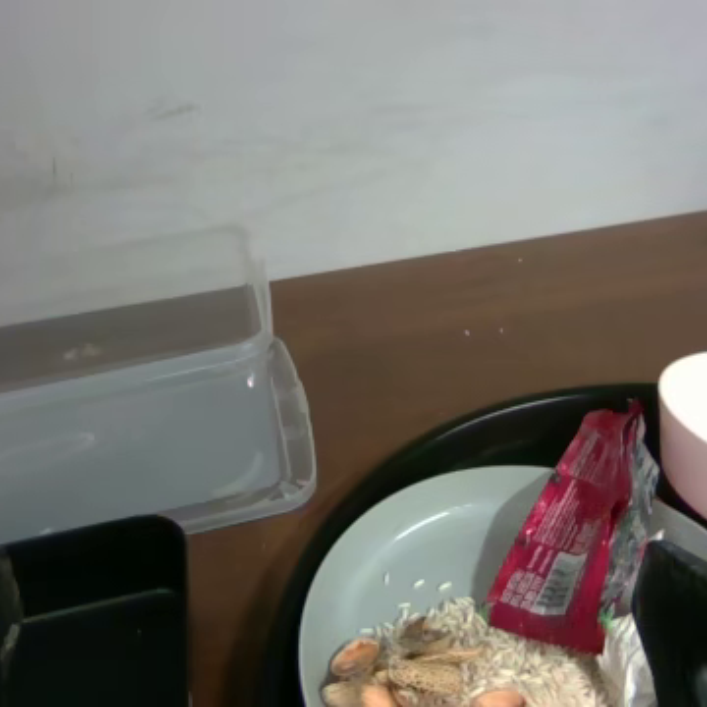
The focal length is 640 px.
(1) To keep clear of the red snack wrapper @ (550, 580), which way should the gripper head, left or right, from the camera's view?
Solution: Left.
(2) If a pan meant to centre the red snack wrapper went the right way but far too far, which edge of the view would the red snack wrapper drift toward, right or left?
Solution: Left.
